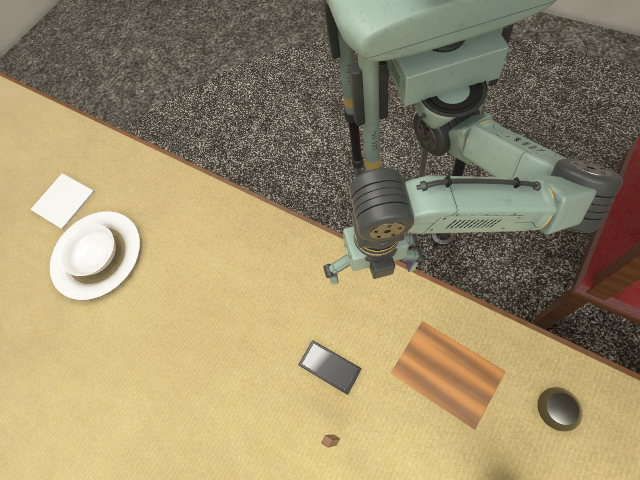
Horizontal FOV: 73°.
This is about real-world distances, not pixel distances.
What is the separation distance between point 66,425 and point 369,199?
0.954 meters

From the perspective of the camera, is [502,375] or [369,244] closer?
[369,244]

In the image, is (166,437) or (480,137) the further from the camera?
(166,437)

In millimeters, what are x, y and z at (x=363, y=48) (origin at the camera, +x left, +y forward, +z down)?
(-74, 731, -325)

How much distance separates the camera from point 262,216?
115.7cm

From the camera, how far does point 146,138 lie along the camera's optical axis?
2.325 meters

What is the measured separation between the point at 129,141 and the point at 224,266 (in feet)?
1.815

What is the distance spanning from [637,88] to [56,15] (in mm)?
3456

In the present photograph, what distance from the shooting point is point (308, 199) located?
202.7 centimetres

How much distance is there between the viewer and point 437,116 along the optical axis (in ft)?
2.790

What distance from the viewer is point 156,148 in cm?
131.8

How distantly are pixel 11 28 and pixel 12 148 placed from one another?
6.546 feet

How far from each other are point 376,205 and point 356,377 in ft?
1.890

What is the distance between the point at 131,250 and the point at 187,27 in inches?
79.34

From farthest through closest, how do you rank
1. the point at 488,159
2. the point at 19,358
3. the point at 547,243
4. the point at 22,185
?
the point at 547,243 > the point at 22,185 > the point at 19,358 > the point at 488,159

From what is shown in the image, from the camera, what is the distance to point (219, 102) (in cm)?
235.5

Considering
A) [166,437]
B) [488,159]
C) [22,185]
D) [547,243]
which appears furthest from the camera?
[547,243]

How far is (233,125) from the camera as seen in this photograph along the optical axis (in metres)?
2.275

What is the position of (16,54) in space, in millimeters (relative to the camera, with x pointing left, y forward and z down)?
(1956, 2773, -1195)

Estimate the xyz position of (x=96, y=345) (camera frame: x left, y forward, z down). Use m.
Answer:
(0.558, 1.074, 0.263)

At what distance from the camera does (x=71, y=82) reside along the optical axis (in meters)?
2.591

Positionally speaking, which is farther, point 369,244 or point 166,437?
point 166,437

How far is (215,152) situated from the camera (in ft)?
7.280
